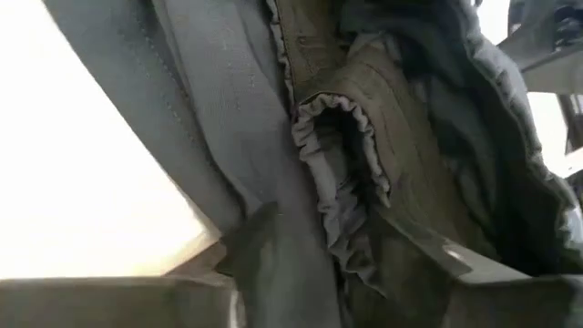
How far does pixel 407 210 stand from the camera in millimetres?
104

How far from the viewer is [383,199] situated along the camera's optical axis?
98mm

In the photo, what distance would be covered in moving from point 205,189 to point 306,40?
0.07m

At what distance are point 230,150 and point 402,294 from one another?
64 mm

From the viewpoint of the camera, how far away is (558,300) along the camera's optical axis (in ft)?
0.12

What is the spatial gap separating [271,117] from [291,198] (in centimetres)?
2.7

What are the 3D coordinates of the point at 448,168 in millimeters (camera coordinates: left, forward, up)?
(-64, 121, 0)

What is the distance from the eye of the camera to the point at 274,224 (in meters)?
0.10

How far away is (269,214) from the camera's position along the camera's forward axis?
93mm

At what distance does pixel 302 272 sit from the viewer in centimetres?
9.7

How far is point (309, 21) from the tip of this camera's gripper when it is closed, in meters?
0.07

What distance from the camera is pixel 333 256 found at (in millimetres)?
101

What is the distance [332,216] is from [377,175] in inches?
0.78

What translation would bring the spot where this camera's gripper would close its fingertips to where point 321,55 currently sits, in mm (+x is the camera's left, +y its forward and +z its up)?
(0, 2, 61)

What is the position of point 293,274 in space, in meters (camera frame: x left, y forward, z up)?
(0.000, 0.095, -0.035)

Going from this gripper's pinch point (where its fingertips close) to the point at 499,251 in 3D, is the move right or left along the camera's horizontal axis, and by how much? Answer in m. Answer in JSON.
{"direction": "right", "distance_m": 0.070}

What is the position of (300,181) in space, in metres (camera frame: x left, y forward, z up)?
(-0.002, 0.100, -0.005)

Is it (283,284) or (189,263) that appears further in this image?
(283,284)

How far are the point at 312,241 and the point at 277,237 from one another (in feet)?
0.04

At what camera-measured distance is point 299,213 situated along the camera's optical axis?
0.10 metres

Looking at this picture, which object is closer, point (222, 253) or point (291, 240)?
point (222, 253)

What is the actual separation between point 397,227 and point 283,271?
37mm

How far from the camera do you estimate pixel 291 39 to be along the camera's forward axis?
105mm

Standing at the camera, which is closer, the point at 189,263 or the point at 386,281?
the point at 189,263
